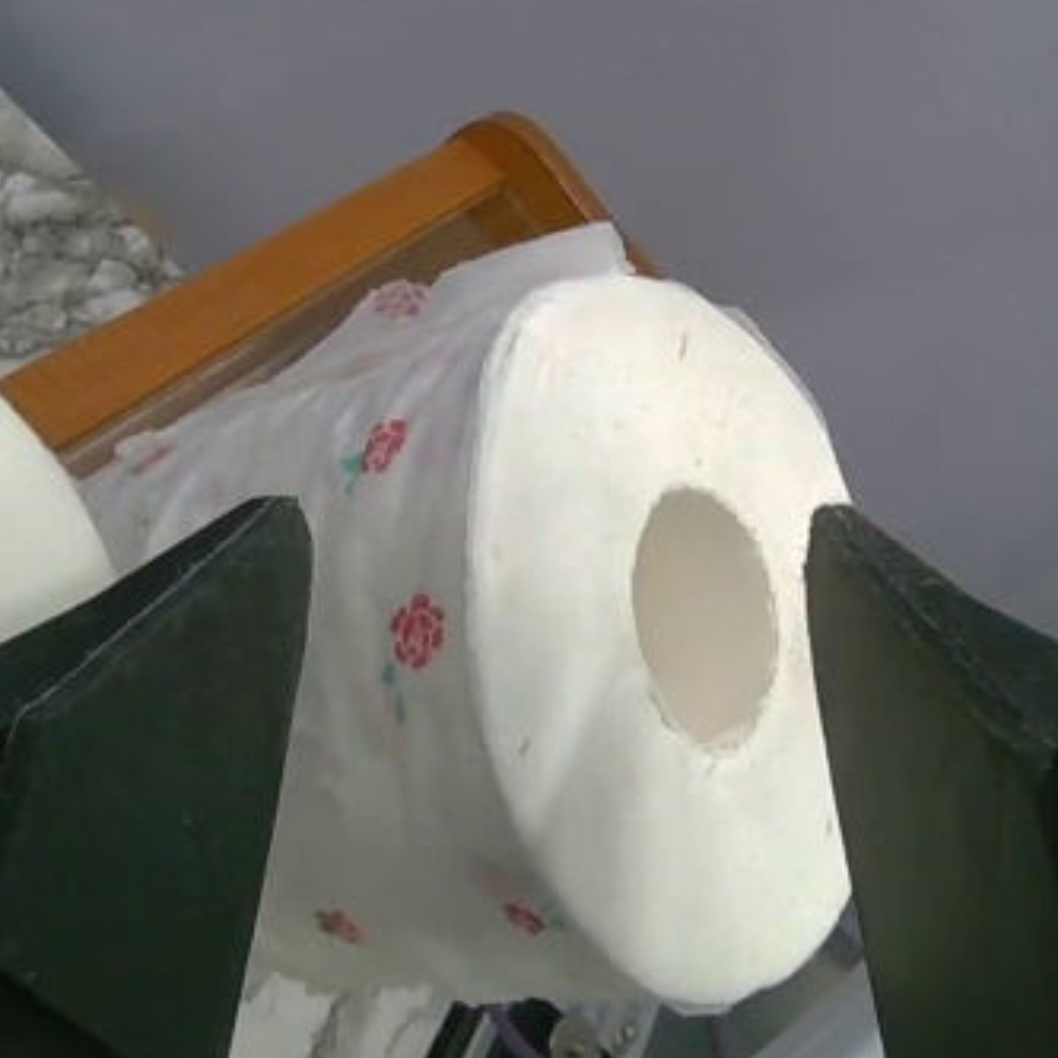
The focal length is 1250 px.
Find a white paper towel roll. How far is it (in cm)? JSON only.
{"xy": [560, 789], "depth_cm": 15.4}
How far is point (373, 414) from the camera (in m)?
0.179
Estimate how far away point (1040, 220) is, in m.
0.501
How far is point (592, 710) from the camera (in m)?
0.163
